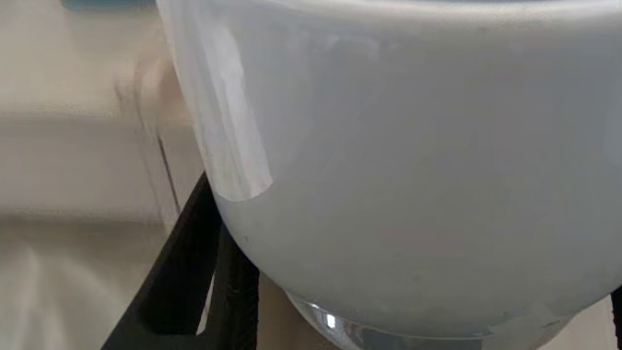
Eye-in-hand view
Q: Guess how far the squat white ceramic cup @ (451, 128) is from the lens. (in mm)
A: 56 mm from the camera.
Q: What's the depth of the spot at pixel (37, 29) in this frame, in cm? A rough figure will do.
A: Estimated at 57 cm.
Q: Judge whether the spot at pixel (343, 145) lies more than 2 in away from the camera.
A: Yes.
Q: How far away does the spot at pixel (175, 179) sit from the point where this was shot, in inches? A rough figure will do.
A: About 18 in from the camera.
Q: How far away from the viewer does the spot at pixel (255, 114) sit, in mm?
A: Its depth is about 67 mm.
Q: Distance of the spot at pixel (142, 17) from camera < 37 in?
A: Yes.
